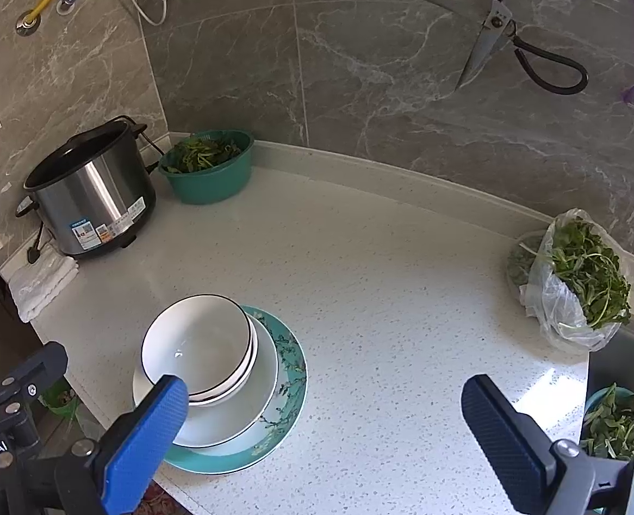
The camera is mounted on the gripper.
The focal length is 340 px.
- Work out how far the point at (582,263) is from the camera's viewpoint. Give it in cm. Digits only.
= 33.4
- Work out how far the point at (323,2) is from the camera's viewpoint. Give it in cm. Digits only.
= 42.0
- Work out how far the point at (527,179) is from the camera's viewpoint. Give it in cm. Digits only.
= 44.2
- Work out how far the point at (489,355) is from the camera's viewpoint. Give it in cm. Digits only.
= 36.4
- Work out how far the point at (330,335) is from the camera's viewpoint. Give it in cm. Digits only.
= 40.5
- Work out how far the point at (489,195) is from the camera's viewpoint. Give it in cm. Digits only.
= 49.9
